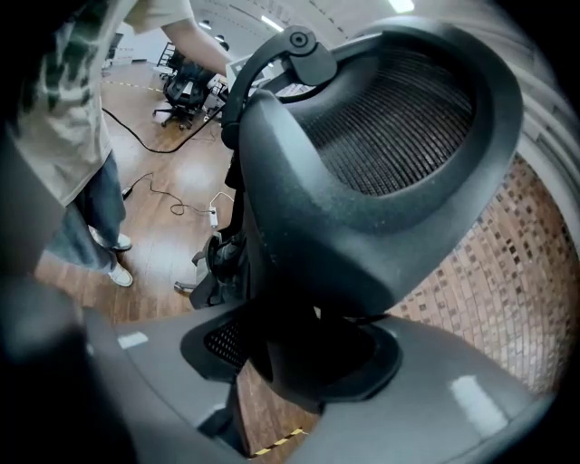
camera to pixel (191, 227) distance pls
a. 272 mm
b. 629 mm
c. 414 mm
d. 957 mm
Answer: d. 957 mm
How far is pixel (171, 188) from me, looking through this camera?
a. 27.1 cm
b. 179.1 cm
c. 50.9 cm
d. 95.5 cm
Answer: d. 95.5 cm
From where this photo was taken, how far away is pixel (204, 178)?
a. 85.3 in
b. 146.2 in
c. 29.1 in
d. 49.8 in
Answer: d. 49.8 in
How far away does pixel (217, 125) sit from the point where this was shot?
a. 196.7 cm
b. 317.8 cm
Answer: a. 196.7 cm
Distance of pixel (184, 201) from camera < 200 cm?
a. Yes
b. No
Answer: a. Yes
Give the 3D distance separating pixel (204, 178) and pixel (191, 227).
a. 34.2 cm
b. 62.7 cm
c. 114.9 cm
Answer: b. 62.7 cm
